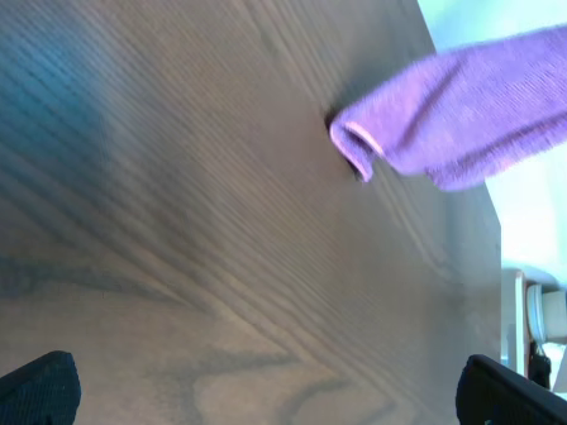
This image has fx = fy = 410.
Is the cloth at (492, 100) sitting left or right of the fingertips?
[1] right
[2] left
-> 1
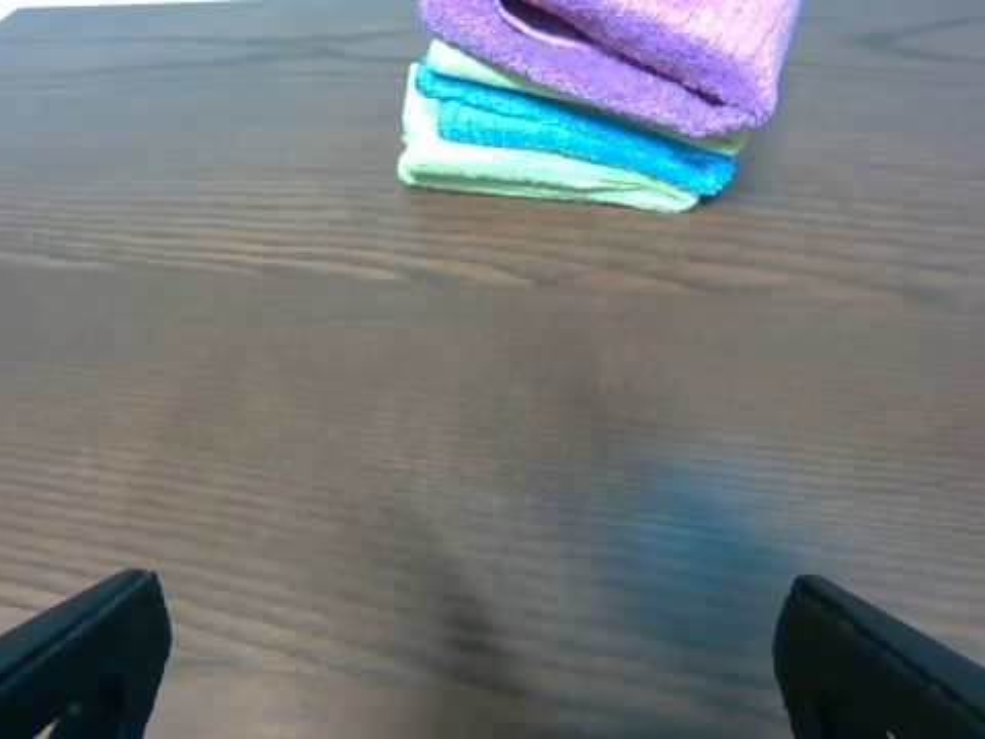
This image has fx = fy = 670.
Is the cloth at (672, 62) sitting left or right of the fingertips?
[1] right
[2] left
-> 1
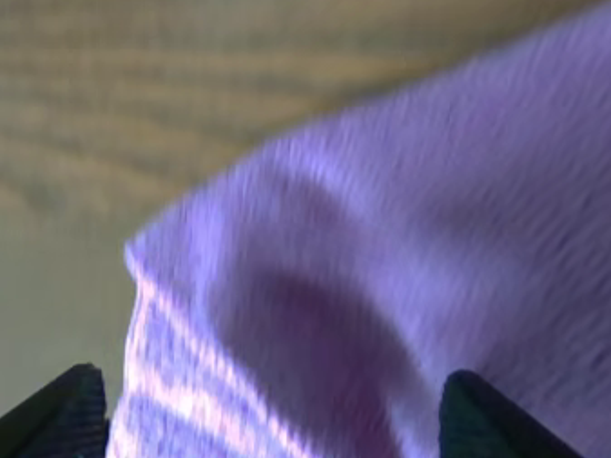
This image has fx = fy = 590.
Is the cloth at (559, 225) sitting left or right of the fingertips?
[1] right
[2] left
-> 1
